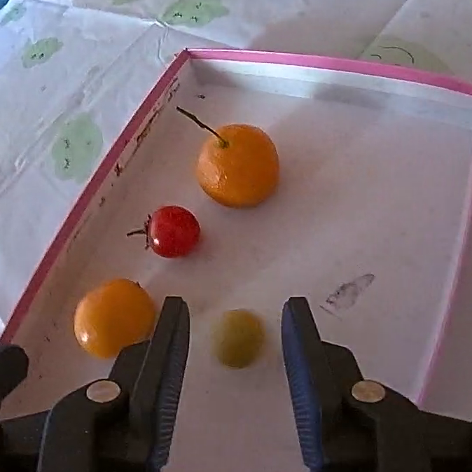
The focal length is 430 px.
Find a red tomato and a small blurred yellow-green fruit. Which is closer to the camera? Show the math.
Red tomato: at (176, 232), depth ≈ 20.2 cm
Small blurred yellow-green fruit: at (237, 338), depth ≈ 17.8 cm
Depths: 17.8 < 20.2
Answer: small blurred yellow-green fruit
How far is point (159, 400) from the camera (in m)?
0.075
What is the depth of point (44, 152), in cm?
30.5
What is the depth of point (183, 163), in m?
0.249
